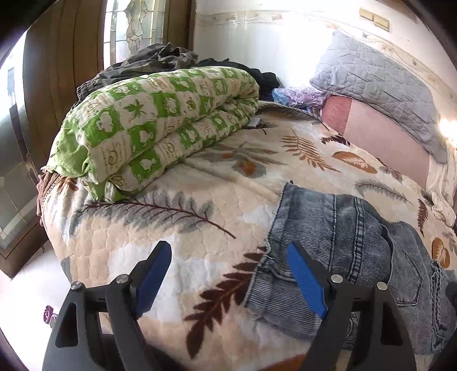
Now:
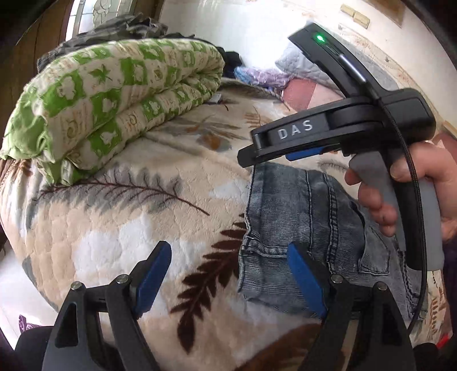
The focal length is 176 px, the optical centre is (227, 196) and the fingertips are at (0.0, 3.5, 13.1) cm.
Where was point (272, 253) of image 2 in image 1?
[286, 276]
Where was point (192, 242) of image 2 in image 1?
[215, 261]
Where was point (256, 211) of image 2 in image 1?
[278, 236]
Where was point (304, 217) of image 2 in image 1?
[326, 244]
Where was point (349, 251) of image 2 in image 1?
[370, 280]
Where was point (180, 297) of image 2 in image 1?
[195, 308]
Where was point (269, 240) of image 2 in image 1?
[286, 264]
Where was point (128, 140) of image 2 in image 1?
[167, 166]
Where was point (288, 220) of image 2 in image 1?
[307, 246]
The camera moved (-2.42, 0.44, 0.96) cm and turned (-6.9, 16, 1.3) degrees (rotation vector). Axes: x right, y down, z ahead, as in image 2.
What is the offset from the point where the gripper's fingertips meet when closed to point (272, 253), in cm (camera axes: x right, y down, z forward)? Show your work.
Match in image 1: (286, 276)
Lens distortion: too large to triangulate
Estimated depth ≈ 12.4 cm
Right of the camera ≈ 3.3 cm
Down from the camera ≈ 4.3 cm
Offset = (right, down, depth) - fingertips = (3.3, 4.3, 12.4) - (0.0, 3.5, 13.1) = (3.3, 0.8, -0.7) cm
Is that point where the fingertips would close? maybe
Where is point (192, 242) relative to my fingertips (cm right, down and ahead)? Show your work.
Match in image 1: (215, 261)
Lens distortion: small
Corrected for the turn = (215, 261) rotated by (6.9, -16, -1.3) degrees = (166, 242)
Shift in x = 166 - 192 = -26 px
Pixels from centre = 166 - 227 = -61 px
Depth = (focal length · move right - pixels from centre · move ahead) / shift = (176 · (-2.42) - (-61) · 0.96) / (-26) = (-425.92 - (-58.56)) / (-26) = -367.36 / (-26) = 14.1 cm
Right of the camera = (x - centre x) · depth / focal length = (192 - 227) · 14.1 / 176 = -2.8 cm
Down from the camera = (y - centre y) · depth / focal length = (242 - 196) · 14.1 / 176 = 3.7 cm
Offset = (right, down, depth) - fingertips = (-2.8, 3.7, 14.1) - (0.0, 3.5, 13.1) = (-2.8, 0.2, 1.0) cm
Is that point where the fingertips would close? maybe
